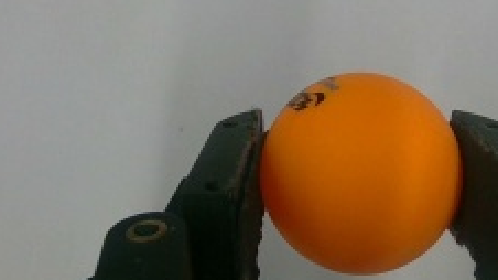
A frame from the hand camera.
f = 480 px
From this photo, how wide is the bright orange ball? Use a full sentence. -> To grasp the bright orange ball, the gripper must open about 34 mm.
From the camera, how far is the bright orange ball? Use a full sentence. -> The bright orange ball is at a depth of 74 mm.
